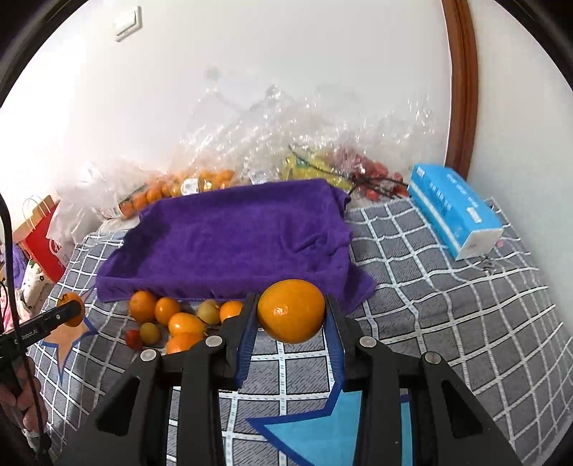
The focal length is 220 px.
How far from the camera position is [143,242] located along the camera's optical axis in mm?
311

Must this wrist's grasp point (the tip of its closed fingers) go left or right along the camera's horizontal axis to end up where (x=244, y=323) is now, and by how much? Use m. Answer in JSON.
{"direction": "left", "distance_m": 0.021}

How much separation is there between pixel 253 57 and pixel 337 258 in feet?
1.42

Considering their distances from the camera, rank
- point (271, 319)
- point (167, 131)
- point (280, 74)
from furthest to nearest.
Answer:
point (167, 131)
point (280, 74)
point (271, 319)

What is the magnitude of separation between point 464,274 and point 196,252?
0.36 metres

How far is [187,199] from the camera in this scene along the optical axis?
1.224 feet

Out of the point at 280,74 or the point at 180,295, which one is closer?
the point at 180,295

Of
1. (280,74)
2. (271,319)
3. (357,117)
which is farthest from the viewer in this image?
(280,74)

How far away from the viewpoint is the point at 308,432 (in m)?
0.12

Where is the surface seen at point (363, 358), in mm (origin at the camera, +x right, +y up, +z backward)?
(27, -42, -71)

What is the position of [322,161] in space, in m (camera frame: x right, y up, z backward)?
(0.056, 0.147, -0.369)

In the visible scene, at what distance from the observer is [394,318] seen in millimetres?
178

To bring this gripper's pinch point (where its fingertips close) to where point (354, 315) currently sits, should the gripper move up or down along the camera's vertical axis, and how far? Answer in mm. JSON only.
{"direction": "down", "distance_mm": 34}

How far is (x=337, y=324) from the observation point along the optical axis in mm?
90

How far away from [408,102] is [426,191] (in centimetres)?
21.7

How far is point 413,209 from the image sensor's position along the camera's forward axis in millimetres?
296

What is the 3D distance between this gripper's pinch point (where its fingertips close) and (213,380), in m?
0.07

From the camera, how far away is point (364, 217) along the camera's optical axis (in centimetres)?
31.8

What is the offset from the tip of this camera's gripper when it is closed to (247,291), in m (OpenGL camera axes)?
(-0.045, -0.011, -0.087)

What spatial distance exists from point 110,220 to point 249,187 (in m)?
0.42

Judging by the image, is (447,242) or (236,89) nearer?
(447,242)

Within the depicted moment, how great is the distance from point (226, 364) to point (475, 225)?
0.28m

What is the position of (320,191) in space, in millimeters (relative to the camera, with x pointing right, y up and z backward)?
(46, 83, -339)

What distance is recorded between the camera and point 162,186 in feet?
1.53

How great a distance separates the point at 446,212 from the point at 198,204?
398mm

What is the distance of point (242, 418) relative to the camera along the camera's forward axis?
13.8 cm

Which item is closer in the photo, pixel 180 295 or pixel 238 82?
pixel 180 295
